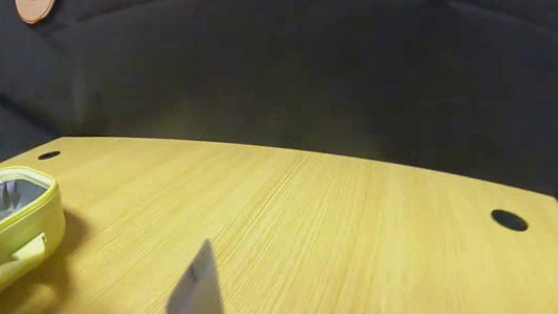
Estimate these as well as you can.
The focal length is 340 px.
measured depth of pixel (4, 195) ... 337 millimeters
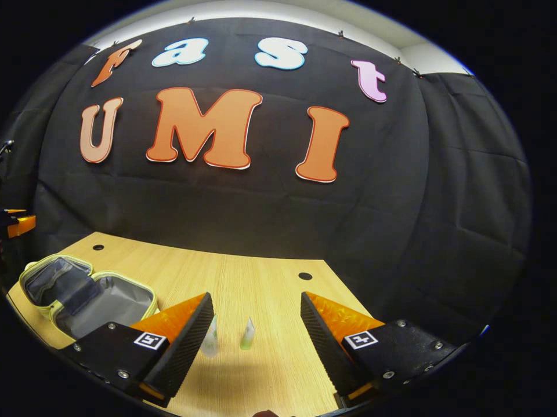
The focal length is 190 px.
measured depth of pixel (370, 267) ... 803 millimeters
